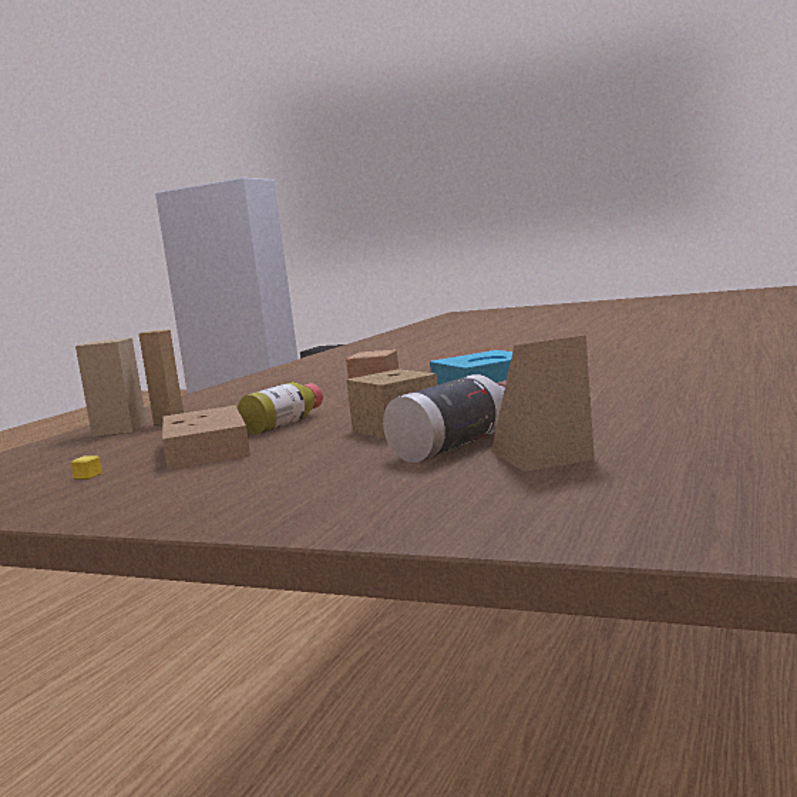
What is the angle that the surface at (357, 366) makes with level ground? Roughly 89°
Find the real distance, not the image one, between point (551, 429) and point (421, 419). Roughly 11.0 cm
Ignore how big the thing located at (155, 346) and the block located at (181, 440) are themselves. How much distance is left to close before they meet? Roughly 10.7 cm
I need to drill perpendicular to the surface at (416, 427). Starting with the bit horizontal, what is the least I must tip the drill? Roughly 0°
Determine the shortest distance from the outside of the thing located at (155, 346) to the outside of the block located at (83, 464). Roughly 21.3 cm
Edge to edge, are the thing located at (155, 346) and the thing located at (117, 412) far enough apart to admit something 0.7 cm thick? Yes
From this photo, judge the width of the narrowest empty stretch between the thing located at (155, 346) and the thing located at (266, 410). Roughly 14.0 cm
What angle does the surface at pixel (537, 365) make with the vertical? Roughly 0°
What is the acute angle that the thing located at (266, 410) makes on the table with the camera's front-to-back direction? Roughly 36°
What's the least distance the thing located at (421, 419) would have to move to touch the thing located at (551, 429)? Roughly 2.5 cm
